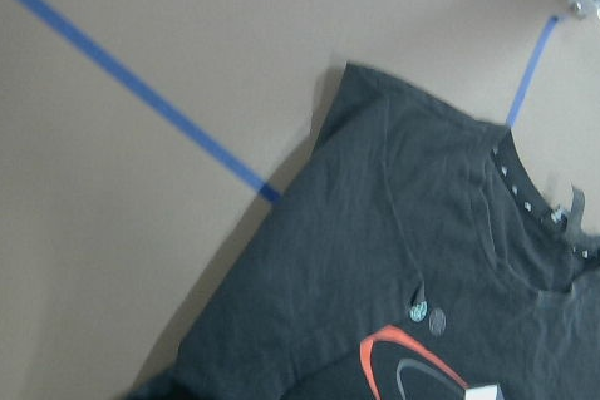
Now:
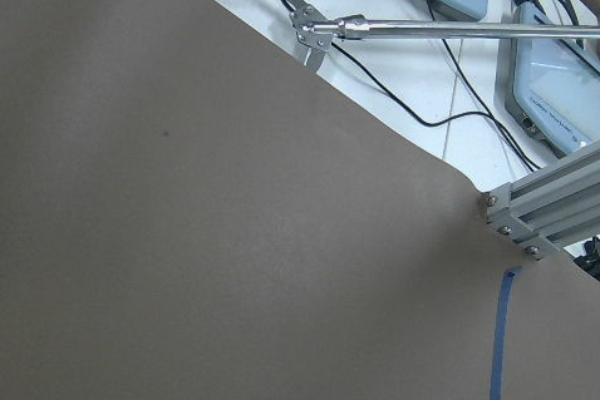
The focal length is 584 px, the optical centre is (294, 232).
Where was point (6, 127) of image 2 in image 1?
out of view
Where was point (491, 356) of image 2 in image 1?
[525, 67]
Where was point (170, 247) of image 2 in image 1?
out of view
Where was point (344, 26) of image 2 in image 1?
out of view
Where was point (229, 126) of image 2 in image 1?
out of view
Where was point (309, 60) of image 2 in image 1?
out of view
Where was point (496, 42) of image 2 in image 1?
out of view
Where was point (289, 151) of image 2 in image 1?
out of view
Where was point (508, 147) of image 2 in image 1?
out of view
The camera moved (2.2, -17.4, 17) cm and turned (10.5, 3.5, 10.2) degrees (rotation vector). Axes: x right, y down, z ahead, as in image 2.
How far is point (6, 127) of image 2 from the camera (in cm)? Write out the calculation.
Same point in image 1: out of view, so can't triangulate
Estimated depth ≈ 28.4 cm
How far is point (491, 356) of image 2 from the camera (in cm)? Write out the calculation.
Same point in image 1: (525, 67)
Lens distortion: small
Without the rotation = (525, 67) rotated by (-10.5, -3.5, -10.2) degrees = (455, 147)
Parallax in y = 147 - 356 = -209 px
Pixels from centre = 147 - 232 = -85 px
Depth = (focal length · move down - pixels from centre · move ahead) / parallax = (584 · (-17.4) - (-85) · 17) / (-209) = (-10161.6 - (-1445)) / (-209) = -8716.6 / (-209) = 41.7 cm
